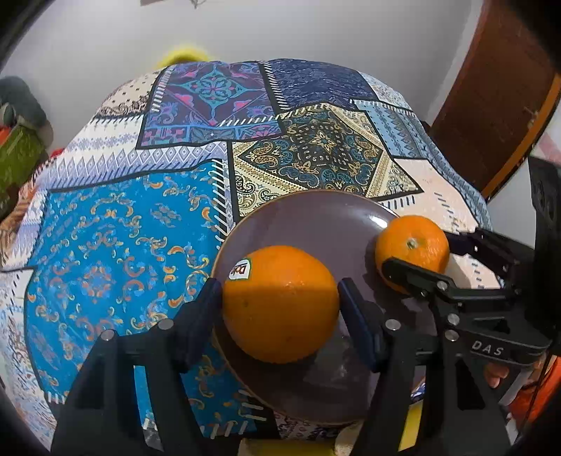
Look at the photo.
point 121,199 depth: 188mm
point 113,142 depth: 209mm
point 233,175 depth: 228mm
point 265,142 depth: 265mm
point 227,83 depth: 312mm
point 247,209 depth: 208mm
